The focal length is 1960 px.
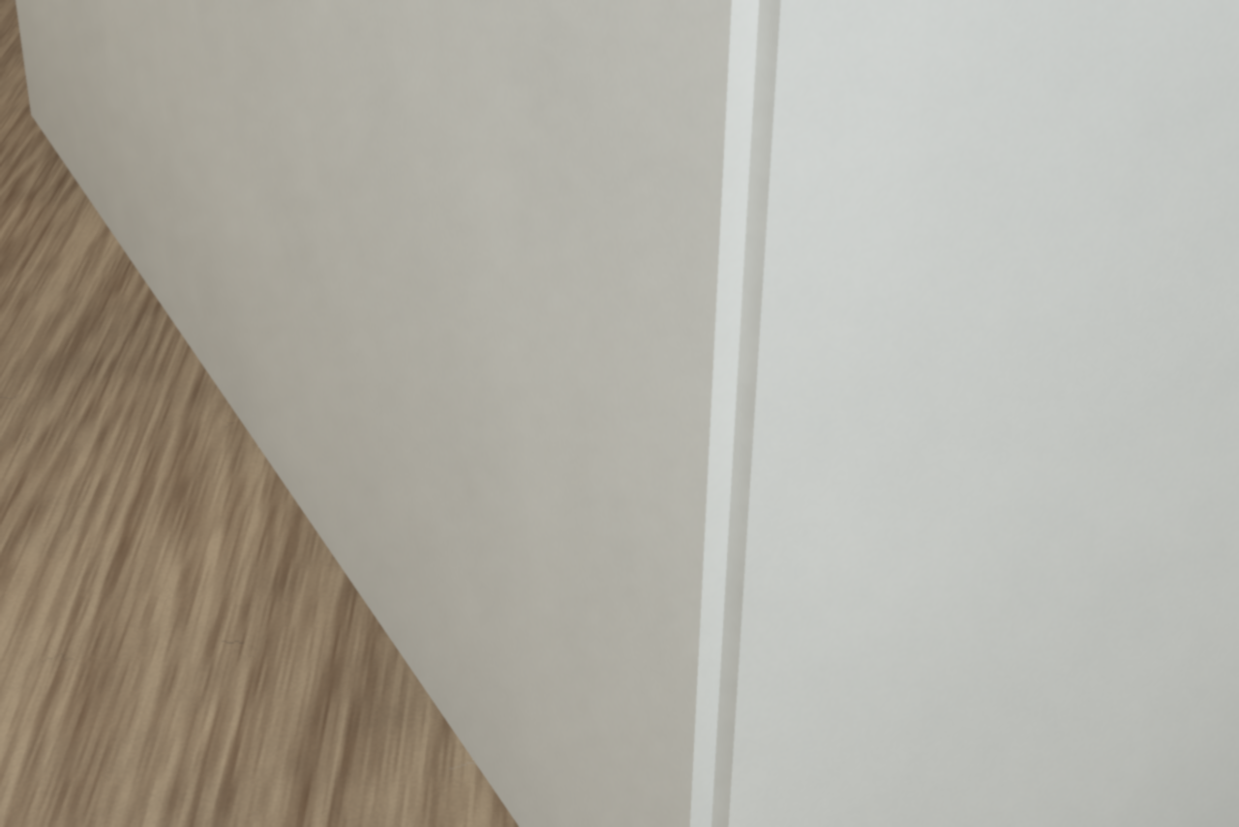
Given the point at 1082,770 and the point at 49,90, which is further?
the point at 49,90

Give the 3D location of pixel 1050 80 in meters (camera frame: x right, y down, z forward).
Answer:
(0.052, -0.040, 0.236)

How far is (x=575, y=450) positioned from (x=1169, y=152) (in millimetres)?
91

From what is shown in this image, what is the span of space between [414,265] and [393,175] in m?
0.015

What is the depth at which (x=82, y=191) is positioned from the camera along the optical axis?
1.878 feet

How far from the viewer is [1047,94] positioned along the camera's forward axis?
0.776ft

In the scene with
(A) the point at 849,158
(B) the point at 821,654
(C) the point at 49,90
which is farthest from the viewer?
(C) the point at 49,90

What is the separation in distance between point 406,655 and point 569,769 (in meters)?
0.076

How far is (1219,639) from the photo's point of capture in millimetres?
305

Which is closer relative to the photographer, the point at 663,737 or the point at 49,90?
the point at 663,737

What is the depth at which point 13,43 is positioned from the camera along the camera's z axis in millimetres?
681

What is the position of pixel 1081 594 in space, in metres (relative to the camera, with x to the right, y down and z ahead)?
(0.067, 0.026, 0.284)

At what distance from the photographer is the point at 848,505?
0.830 feet

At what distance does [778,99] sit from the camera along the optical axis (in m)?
0.218

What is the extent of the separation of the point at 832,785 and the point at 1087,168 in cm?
9.3

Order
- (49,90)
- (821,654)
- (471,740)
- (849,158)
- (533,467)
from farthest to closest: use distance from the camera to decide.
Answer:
(49,90) > (471,740) > (533,467) > (821,654) > (849,158)

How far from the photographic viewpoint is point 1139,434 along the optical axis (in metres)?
0.273

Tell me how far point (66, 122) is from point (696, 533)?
1.241ft

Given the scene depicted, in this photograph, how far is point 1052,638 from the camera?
0.285 metres

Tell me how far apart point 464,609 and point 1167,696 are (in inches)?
4.67

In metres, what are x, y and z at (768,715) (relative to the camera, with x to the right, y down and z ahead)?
(0.020, 0.041, 0.264)

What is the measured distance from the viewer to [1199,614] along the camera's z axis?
0.299 m

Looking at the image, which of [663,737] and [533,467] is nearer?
[663,737]
